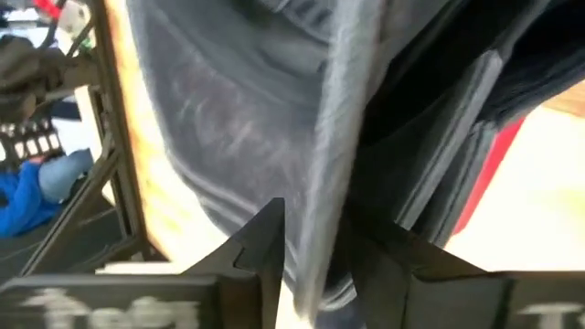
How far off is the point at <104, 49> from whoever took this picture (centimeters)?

It's roughly 39.8 cm from the lens.

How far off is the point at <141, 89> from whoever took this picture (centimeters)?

It's roughly 40.0 cm from the lens.

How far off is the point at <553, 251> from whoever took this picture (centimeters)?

It's roughly 17.5 cm from the lens.

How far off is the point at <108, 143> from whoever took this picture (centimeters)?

It's roughly 47.7 cm from the lens.

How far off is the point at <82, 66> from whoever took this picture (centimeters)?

It's roughly 39.8 cm from the lens.

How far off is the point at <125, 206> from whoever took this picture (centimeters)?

It's roughly 56.6 cm from the lens.

